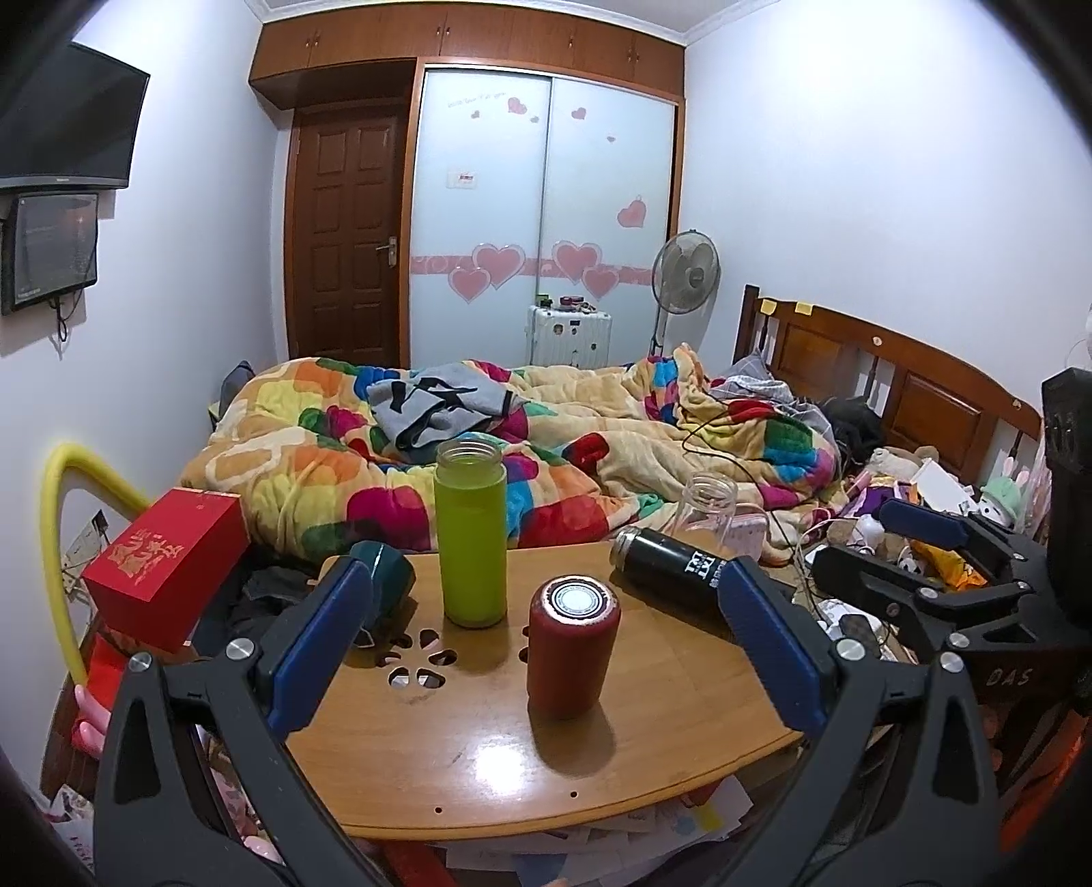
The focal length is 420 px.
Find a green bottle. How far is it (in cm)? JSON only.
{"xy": [471, 533], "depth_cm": 34.0}
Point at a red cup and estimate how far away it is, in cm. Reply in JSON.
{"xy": [574, 645], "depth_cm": 24.3}
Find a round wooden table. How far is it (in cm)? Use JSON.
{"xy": [478, 765], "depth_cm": 24.7}
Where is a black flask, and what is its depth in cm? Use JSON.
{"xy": [673, 567], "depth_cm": 41.3}
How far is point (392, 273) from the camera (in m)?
2.507
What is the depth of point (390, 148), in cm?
213.2
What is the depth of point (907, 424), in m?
0.970
